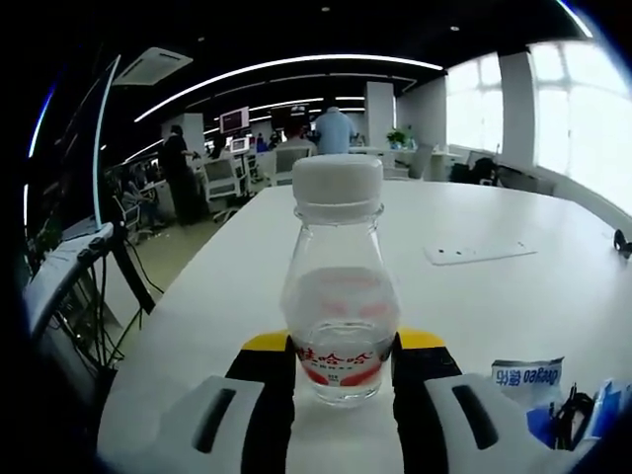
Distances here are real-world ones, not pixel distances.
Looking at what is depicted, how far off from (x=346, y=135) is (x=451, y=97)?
9.302 feet

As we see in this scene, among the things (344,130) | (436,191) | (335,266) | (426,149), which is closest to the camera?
(335,266)

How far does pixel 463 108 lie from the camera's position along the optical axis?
8.941 ft

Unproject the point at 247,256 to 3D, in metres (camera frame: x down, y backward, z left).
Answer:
(0.023, -0.353, 0.161)

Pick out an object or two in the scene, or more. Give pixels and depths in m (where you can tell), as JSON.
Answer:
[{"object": "printed wrapper", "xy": [529, 375]}, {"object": "flat white cover plate", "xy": [481, 253], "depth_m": 0.322}, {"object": "clear bottle", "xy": [341, 296]}, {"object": "white table", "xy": [513, 296]}]

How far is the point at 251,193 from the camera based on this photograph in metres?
3.100

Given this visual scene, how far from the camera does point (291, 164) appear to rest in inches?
86.84

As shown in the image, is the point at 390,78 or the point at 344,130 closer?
the point at 344,130

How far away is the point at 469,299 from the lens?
0.229 m

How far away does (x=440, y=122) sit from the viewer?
358.1cm

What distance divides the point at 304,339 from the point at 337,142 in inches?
98.03

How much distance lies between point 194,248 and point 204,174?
943 mm

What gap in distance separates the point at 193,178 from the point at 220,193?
73.9 centimetres

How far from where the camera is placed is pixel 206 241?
84.81 inches

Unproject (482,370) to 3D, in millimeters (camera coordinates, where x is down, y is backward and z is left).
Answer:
(126, -140, -144)

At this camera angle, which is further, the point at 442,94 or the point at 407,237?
the point at 442,94

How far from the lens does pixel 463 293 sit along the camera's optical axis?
24.1cm

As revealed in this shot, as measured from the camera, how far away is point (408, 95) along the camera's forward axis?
4.666m
